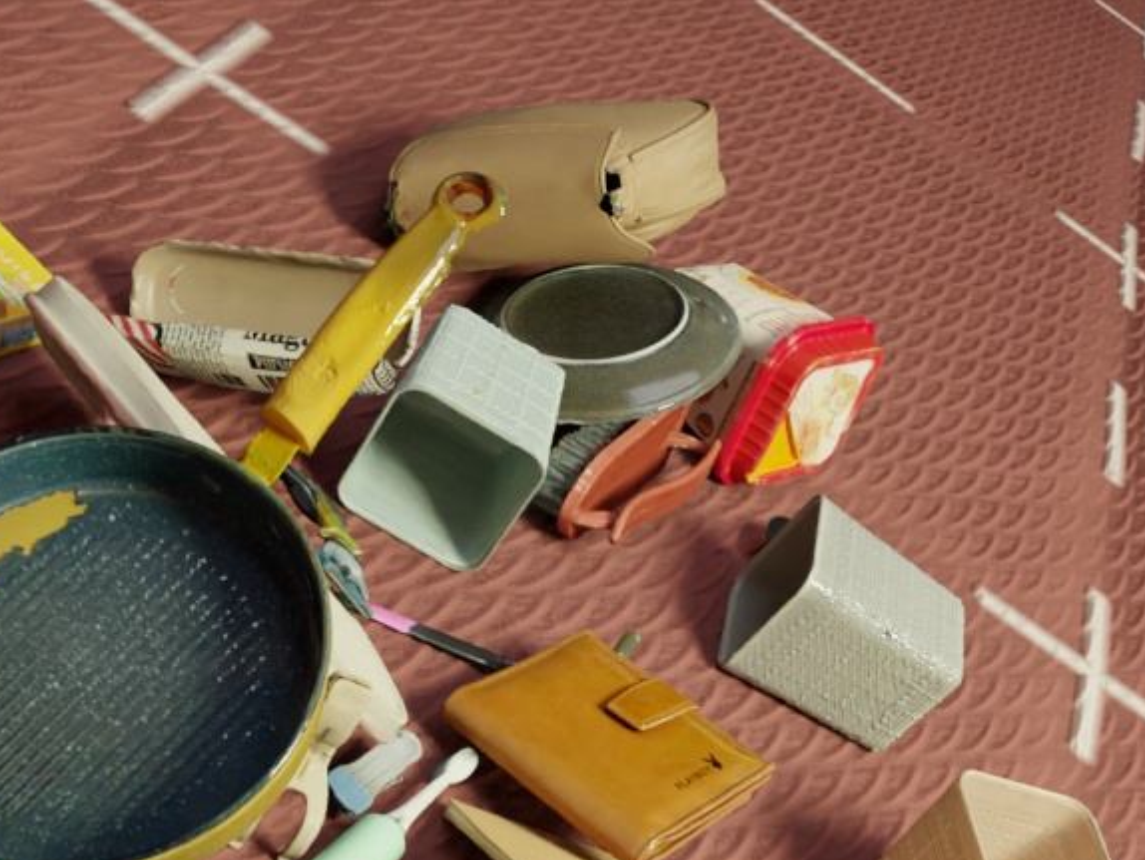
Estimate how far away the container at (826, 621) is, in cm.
105.7
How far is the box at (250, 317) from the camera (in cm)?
93.6
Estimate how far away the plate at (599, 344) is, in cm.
110.2
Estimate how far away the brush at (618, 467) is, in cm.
107.2
